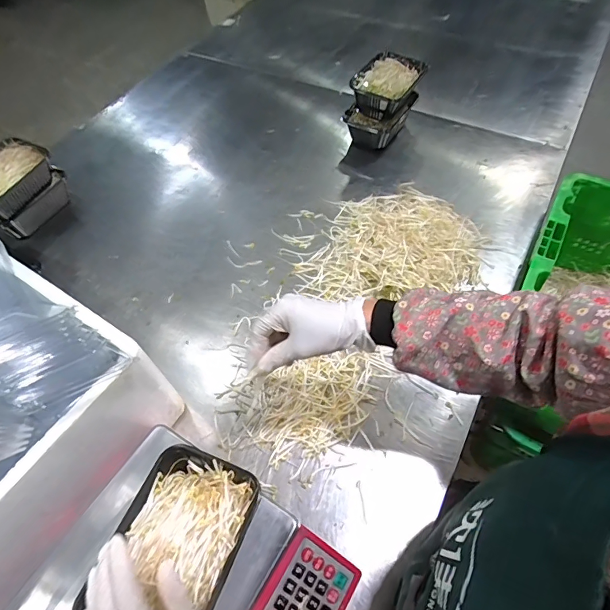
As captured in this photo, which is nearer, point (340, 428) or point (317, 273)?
point (340, 428)

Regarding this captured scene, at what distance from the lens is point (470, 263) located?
0.776 meters

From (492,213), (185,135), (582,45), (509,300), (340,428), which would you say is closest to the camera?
(509,300)

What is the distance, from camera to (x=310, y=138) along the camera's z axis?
1014 mm

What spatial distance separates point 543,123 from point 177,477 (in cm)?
113.4

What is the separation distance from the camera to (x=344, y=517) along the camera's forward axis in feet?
1.864

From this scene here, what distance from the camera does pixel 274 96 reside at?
3.983 ft

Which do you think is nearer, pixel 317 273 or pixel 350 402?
pixel 350 402

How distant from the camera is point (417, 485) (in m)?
0.588

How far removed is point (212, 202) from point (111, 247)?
0.232 metres

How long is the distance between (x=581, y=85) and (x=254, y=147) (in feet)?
2.827

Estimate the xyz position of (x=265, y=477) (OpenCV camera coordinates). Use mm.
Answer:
(-56, 244, 594)

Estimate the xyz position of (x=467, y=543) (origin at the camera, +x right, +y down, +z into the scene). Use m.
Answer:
(0.128, 0.188, 0.330)

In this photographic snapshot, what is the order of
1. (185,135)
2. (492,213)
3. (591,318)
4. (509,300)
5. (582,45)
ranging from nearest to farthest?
1. (591,318)
2. (509,300)
3. (492,213)
4. (185,135)
5. (582,45)

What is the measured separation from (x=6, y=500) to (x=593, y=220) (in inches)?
41.09

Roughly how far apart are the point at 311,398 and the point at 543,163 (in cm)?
77.0

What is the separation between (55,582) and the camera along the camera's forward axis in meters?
0.461

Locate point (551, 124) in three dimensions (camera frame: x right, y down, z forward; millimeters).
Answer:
(610, -446, 1036)

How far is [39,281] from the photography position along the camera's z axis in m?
0.569

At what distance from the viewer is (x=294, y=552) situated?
484 mm

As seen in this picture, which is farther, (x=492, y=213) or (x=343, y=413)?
(x=492, y=213)

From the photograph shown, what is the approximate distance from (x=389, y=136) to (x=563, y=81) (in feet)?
1.882

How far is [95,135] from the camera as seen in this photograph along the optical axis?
1.073 metres
